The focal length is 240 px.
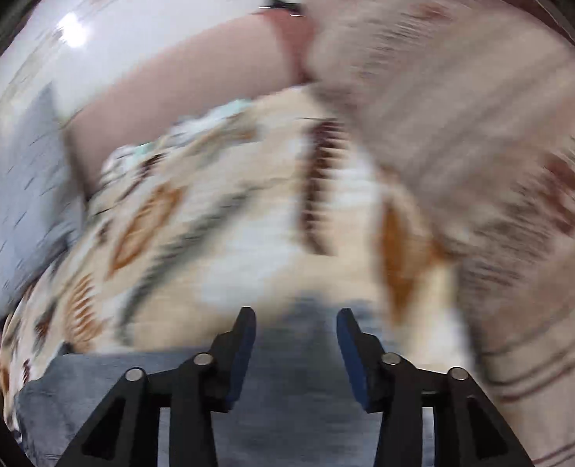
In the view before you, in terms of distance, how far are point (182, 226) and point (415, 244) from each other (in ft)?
0.877

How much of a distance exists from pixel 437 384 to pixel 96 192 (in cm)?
70.3

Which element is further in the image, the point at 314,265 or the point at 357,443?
the point at 314,265

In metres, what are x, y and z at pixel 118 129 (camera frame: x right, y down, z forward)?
(-0.396, -0.255, 0.423)

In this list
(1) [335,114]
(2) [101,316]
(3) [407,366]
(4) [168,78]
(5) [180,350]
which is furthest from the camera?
(4) [168,78]

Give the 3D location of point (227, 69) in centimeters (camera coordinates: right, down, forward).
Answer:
(-13.0, -36.0, 42.4)

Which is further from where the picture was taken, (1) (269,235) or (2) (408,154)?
(1) (269,235)

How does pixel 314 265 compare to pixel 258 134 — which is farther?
pixel 258 134

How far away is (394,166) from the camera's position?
0.718 feet

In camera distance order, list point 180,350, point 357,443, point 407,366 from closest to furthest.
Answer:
point 407,366, point 357,443, point 180,350

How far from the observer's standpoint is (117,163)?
1.472 feet

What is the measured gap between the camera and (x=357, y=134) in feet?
0.954

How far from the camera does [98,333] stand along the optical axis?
0.225 m

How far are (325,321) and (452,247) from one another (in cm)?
11.7

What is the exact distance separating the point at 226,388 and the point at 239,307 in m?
0.149

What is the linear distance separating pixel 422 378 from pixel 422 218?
15.4 cm

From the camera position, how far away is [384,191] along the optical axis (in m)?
0.234

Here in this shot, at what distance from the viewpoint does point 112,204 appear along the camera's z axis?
1.234 ft

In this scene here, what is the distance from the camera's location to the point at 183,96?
43.3 centimetres

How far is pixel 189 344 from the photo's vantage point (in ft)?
0.648

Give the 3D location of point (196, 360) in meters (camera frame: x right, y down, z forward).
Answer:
(-0.032, 0.043, 0.070)

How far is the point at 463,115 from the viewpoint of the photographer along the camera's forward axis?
0.485 feet

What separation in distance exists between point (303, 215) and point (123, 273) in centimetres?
25.7
